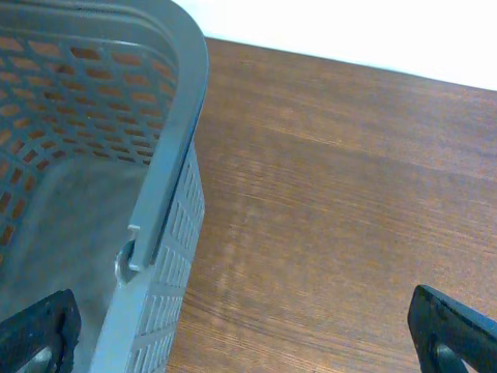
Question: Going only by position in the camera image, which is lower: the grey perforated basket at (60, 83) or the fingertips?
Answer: the fingertips

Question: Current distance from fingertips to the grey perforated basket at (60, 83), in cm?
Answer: about 31.3 centimetres

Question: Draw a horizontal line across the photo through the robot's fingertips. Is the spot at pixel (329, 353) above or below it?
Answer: below

